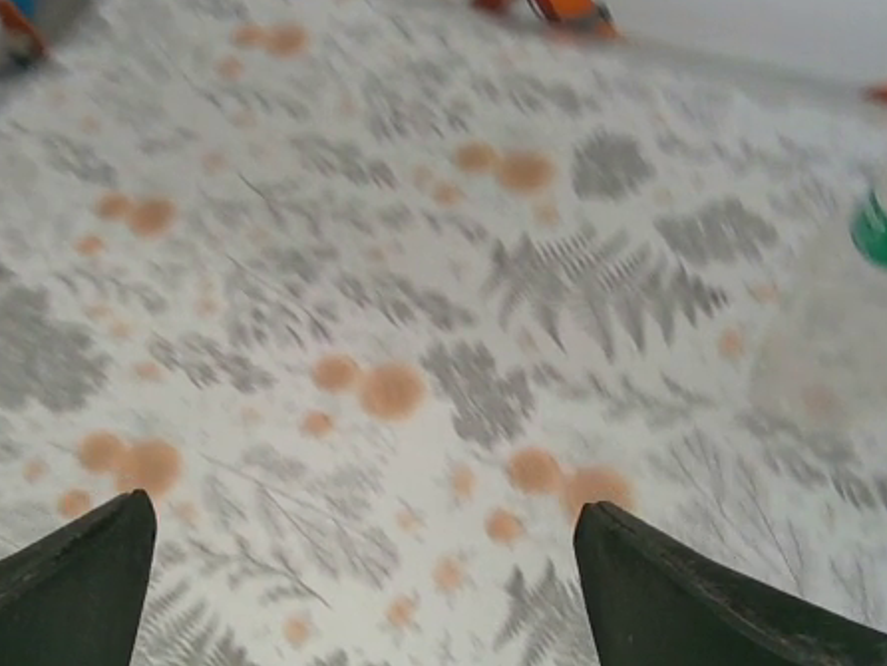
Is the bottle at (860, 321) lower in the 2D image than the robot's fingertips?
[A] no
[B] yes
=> [A] no
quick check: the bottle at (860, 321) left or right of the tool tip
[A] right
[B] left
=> [A] right
